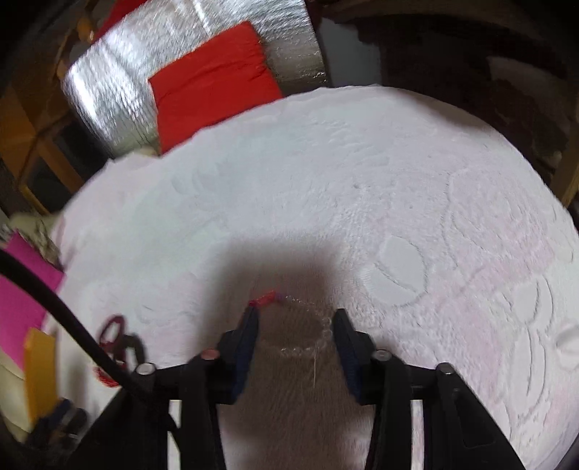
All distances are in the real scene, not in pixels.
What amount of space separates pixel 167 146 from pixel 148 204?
14.15 inches

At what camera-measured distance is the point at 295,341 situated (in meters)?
0.129

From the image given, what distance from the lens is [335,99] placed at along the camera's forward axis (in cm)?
32.4

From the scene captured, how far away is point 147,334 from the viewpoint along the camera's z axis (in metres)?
0.160

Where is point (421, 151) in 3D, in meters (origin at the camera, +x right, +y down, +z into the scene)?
(0.137, -0.111, 0.191)

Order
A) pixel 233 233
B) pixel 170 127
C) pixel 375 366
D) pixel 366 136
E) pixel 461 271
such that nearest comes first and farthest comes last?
pixel 375 366, pixel 461 271, pixel 233 233, pixel 366 136, pixel 170 127

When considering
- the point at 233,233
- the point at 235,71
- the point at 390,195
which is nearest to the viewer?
the point at 390,195

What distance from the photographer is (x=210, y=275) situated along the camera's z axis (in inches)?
6.90

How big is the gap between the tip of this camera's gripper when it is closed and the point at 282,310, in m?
0.016

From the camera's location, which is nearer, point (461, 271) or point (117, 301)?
point (461, 271)

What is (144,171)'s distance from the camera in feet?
1.380

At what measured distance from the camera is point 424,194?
161 millimetres

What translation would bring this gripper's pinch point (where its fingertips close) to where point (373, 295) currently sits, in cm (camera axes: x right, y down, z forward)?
(4.9, -1.1, 0.3)

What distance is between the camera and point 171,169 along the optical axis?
35.4cm

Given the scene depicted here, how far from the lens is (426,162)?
0.181 m

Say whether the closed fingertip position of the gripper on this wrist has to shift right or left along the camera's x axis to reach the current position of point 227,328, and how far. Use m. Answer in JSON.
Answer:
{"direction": "left", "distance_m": 0.047}

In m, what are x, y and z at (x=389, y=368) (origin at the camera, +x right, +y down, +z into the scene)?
(0.035, 0.041, 0.068)

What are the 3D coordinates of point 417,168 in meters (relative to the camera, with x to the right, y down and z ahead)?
(0.119, -0.083, 0.179)

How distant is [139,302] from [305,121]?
0.321m

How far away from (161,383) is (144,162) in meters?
0.593

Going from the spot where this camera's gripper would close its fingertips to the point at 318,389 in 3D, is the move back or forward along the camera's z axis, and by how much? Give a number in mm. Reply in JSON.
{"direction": "back", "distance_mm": 19}

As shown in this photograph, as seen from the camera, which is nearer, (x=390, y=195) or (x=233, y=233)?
(x=390, y=195)

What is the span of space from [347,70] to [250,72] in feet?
1.268

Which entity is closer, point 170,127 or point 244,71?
point 244,71

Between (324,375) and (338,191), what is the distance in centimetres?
14.6

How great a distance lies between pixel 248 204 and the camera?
0.211m

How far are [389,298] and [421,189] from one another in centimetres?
10.5
